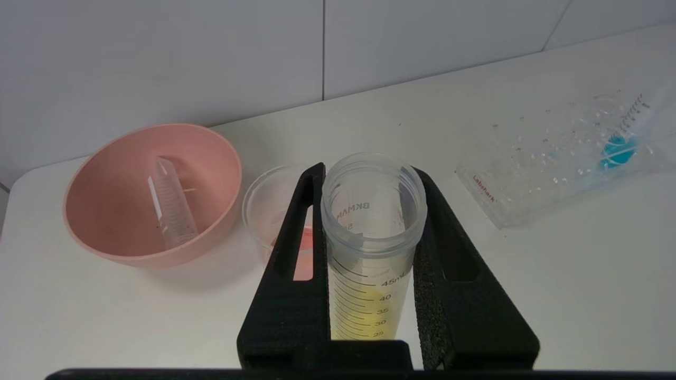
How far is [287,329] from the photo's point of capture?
68 mm

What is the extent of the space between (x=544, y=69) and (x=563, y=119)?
0.380 ft

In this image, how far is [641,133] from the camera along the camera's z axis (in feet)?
1.221

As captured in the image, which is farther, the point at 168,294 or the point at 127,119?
the point at 127,119

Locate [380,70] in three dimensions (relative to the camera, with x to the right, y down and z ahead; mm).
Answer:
(66, -167, 489)

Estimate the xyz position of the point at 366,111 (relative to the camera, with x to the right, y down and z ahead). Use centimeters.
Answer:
(4.4, -10.6, 47.5)

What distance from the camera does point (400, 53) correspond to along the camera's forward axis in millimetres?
477

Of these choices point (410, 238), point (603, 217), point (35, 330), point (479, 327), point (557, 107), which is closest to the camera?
point (479, 327)

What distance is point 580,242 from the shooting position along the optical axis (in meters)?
0.365

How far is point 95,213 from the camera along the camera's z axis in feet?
1.022

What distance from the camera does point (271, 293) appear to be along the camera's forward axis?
0.248 feet

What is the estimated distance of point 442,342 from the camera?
2.76 inches

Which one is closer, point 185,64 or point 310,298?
point 310,298

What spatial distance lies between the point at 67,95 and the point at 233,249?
0.765 feet

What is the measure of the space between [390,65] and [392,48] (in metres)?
0.027

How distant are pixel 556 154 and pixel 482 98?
0.128 m

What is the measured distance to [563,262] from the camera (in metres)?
0.351

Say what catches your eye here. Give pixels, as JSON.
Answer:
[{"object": "beaker", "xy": [266, 202]}, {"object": "empty clear tube", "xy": [171, 205]}]
